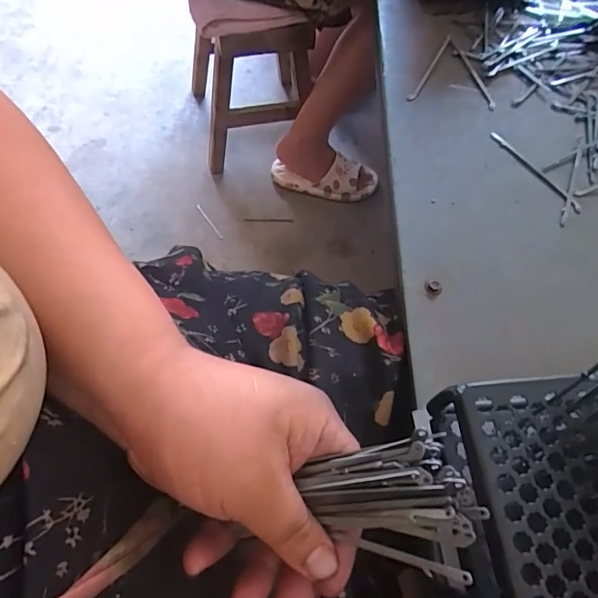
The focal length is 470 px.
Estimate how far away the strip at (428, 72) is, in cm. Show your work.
Opposite edges: (451, 36), (407, 101)
True size ≈ 8.5 cm
Size in pixels = √((451 − 407)² + (101 − 36)²) = 78 px
Depth = focal length × true size / size in pixels = 470 × 8.5 / 78 = 51.2 cm
